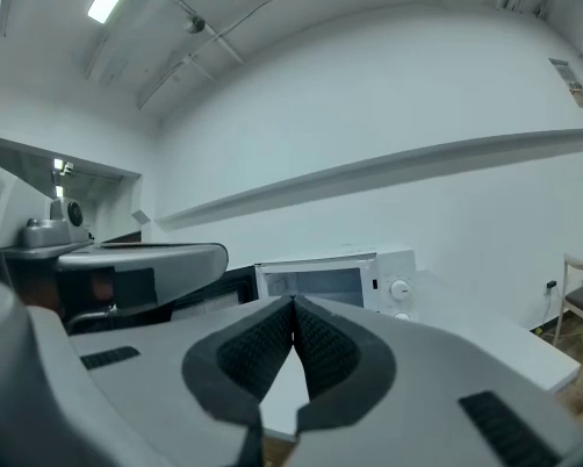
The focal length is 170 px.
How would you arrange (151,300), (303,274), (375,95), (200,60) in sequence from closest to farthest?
(151,300), (303,274), (375,95), (200,60)

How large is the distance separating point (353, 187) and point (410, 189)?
1.230ft

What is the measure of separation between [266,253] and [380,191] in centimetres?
96.7

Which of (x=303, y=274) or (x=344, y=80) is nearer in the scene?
(x=303, y=274)

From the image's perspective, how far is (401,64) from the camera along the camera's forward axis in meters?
0.783

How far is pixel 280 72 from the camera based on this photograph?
1186 mm

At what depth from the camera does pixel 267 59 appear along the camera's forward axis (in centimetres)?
124.2

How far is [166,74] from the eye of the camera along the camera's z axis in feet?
4.297

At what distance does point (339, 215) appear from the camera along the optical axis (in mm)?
1166

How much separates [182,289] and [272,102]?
1.579 metres

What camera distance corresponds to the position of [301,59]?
1.101m

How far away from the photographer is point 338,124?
39.68 inches

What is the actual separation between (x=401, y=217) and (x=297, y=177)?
729 millimetres

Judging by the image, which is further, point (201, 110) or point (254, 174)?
point (201, 110)

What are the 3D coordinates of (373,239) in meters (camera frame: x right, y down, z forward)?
(0.527, 0.048, 1.075)

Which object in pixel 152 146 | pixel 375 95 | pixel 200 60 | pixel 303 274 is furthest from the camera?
pixel 152 146

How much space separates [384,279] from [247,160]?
130.2 cm

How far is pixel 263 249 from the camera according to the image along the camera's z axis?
1.423m

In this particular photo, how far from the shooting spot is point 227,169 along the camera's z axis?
1407 millimetres

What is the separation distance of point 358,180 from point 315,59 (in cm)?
111.8

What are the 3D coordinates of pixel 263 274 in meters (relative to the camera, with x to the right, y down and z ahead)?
(-0.084, 0.123, 0.517)

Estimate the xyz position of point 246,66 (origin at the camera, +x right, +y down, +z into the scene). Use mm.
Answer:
(-485, -1741, 1348)
